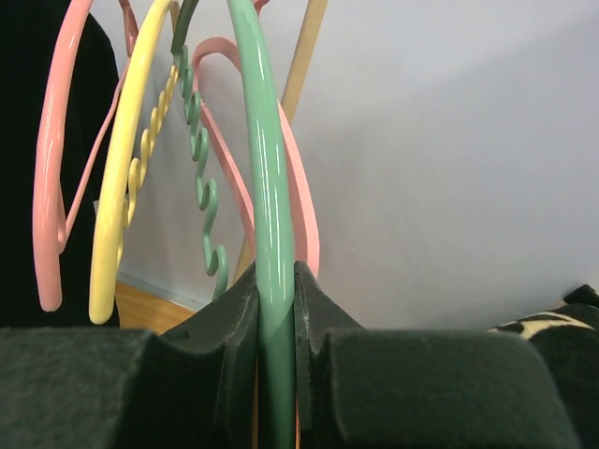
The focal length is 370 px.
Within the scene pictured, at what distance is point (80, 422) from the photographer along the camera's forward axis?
2.9 centimetres

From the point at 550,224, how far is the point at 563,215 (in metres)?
0.019

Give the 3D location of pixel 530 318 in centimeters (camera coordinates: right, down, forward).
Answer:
(32.2, 13.3, 49.7)

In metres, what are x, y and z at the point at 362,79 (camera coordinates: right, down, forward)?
(0.085, -0.184, 0.465)

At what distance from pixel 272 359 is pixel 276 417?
1.5 centimetres

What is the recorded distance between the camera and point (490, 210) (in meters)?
0.512

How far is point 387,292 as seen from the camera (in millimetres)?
620

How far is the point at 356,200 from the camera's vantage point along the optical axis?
549mm

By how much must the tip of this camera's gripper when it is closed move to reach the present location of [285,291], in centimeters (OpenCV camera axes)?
(0.3, 0.1, -4.1)

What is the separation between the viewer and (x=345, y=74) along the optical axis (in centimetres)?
46.6

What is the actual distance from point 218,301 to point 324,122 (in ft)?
1.434

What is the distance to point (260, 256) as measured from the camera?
0.365ft

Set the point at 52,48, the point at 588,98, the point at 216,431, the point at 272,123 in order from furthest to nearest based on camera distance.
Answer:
the point at 588,98 → the point at 52,48 → the point at 272,123 → the point at 216,431

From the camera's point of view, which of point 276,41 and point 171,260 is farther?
point 171,260

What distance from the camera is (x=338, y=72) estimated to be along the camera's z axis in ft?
1.533

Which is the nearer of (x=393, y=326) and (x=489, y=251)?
(x=489, y=251)

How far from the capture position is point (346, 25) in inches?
17.32

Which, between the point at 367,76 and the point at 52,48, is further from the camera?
the point at 367,76

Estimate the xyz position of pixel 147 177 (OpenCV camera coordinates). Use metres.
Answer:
(-0.247, -0.074, 0.599)

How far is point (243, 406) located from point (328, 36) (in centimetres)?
46.1

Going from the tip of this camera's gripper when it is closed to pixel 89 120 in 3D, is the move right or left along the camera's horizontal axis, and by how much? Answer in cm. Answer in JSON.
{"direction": "left", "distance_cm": 24.3}

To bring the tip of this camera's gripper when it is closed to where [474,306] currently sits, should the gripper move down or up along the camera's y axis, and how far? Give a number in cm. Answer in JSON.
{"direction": "down", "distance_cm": 12.0}

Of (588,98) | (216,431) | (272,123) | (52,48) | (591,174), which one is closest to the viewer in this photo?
(216,431)

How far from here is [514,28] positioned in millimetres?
408

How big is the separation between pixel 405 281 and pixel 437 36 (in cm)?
36.2

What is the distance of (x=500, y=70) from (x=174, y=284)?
63.4cm

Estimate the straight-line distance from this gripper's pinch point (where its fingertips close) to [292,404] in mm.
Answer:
59
